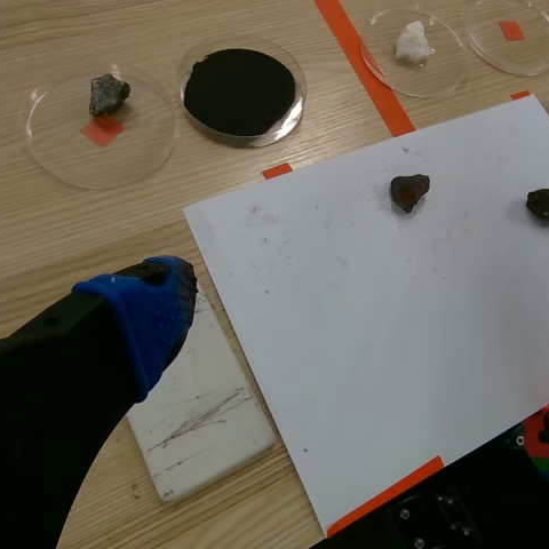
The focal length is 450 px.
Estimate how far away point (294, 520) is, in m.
0.233
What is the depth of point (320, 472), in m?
0.243
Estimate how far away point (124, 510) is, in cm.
22.0
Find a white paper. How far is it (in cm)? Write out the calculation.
Location: (371, 342)
Endpoints: (376, 144), (503, 430)
Apparent span = sqrt((503 - 376)^2 + (430 - 144)^2) = 313 px
Actual span: about 20.8 cm
Distance from the camera = focal length * actual span / apparent span = 450 * 20.8 / 313 = 29.9 cm
